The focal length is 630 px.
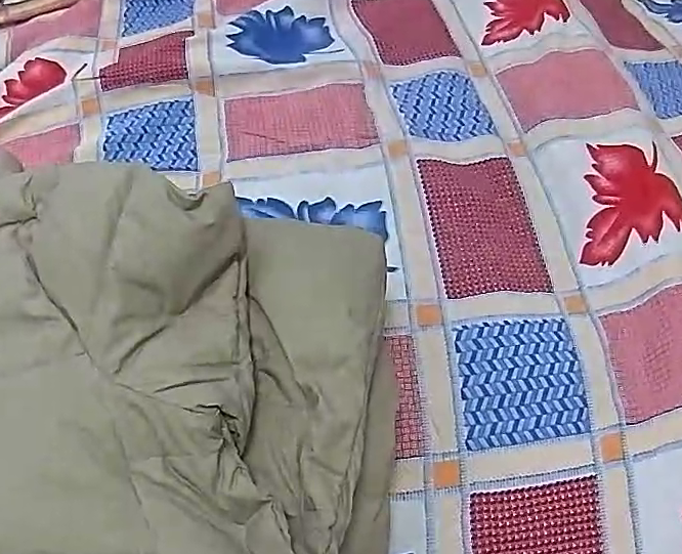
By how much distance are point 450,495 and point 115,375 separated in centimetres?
22.3

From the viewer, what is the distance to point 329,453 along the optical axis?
326 millimetres

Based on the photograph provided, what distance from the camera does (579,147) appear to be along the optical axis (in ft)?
1.873

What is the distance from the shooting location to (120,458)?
0.302m

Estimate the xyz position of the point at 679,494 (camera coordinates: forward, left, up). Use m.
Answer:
(0.371, -0.239, -0.132)

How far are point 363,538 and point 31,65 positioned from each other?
65.3cm

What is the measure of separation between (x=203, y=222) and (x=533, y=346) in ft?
0.824

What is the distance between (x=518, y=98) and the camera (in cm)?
62.2

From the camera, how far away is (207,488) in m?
0.300

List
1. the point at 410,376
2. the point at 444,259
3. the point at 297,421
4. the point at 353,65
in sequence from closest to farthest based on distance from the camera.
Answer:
the point at 297,421, the point at 410,376, the point at 444,259, the point at 353,65

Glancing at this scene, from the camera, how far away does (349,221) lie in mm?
539

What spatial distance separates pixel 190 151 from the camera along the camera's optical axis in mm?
599

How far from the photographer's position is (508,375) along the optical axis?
1.430 ft

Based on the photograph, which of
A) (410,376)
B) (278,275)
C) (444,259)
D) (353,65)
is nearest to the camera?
(278,275)

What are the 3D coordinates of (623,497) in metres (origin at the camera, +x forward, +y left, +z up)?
(0.378, -0.196, -0.136)

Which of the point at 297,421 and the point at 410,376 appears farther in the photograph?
the point at 410,376

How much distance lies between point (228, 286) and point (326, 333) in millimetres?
64

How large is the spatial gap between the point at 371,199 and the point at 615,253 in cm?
21.6

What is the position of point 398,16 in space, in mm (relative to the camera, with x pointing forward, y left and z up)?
(708, -76, 313)

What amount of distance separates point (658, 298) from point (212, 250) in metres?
0.346

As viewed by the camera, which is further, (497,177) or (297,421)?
(497,177)

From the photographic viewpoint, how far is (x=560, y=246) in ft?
1.718

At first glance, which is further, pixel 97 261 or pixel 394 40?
pixel 394 40
